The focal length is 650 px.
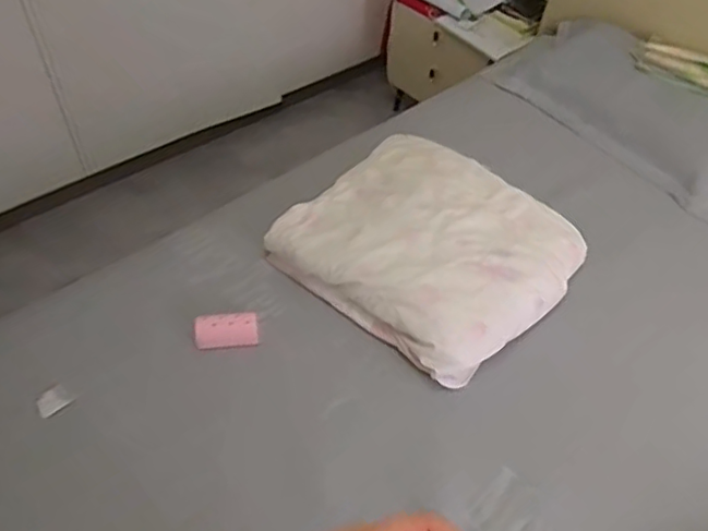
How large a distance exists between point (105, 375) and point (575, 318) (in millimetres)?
848

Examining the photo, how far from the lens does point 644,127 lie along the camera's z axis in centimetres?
151.1

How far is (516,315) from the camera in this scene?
1119 mm

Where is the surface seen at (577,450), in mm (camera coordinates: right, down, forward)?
(390, 324, 1095)

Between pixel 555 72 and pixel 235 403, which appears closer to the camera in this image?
pixel 235 403

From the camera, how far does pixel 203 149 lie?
2108 millimetres

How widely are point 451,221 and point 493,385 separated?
318mm

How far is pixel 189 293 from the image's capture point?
1.222 m

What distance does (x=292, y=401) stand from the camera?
1.096 metres

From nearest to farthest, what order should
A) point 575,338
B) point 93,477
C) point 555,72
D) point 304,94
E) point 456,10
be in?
1. point 93,477
2. point 575,338
3. point 555,72
4. point 456,10
5. point 304,94

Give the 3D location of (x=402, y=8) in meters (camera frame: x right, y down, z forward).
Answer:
(0.157, -0.822, 2.087)

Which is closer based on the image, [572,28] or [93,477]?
[93,477]

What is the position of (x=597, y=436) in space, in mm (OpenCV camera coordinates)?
(434, 306, 1116)

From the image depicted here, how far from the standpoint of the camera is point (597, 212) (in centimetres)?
142.3

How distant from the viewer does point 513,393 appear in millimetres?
1134

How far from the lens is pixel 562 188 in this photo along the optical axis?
57.08 inches

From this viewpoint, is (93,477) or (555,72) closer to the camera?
(93,477)

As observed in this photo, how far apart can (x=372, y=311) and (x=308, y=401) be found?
190 mm

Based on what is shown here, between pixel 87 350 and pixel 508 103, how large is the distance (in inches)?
43.28

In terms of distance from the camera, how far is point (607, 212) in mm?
1425

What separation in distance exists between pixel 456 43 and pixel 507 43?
0.163 m

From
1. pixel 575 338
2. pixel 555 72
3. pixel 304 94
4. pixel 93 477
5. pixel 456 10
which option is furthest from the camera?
pixel 304 94

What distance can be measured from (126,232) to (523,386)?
1.337 meters
